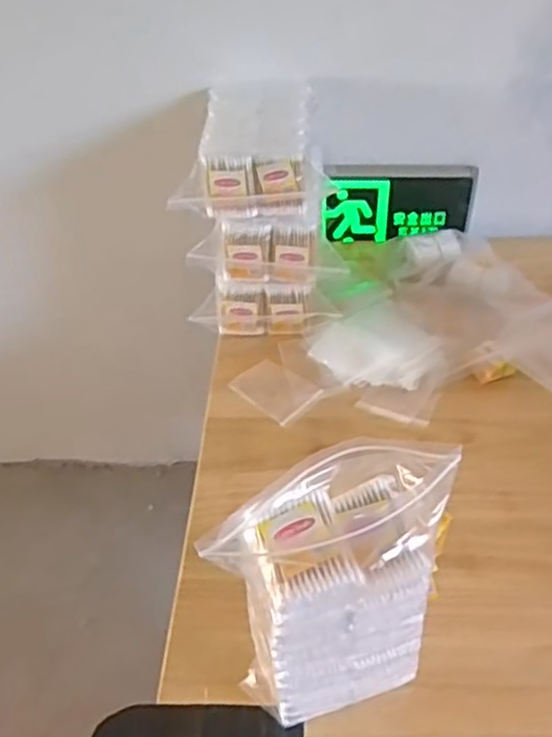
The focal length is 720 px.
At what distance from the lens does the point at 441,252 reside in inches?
37.22

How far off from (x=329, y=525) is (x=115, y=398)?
1467mm

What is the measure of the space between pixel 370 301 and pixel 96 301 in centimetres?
102.1

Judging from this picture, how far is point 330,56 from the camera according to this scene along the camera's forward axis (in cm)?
107.2

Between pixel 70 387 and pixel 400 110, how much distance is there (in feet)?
3.719

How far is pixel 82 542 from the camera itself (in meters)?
1.296

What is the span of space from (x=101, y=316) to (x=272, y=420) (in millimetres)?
1120

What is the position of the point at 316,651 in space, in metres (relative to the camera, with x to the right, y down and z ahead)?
(0.028, 0.197, 0.495)

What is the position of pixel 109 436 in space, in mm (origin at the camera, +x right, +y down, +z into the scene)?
(-432, 177, 1887)

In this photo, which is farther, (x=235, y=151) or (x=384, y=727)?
(x=235, y=151)

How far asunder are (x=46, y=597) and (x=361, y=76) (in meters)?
0.980

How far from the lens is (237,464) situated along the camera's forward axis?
29.76 inches

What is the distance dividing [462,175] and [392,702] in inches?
27.44

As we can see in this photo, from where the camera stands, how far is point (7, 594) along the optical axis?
1.242m

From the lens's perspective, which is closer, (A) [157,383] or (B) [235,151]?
(B) [235,151]

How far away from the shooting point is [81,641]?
1.197 m

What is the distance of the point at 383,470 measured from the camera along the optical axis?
0.518 m

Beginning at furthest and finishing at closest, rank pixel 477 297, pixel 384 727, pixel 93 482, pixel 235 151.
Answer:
pixel 93 482, pixel 477 297, pixel 235 151, pixel 384 727

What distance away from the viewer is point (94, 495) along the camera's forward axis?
1.343 metres

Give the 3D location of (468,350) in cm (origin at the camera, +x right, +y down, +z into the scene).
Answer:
(22.6, -2.1, 84.1)

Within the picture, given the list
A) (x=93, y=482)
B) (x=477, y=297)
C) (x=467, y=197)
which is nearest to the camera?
(x=477, y=297)

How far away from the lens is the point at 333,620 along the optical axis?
468mm

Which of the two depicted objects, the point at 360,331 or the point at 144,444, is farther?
the point at 144,444
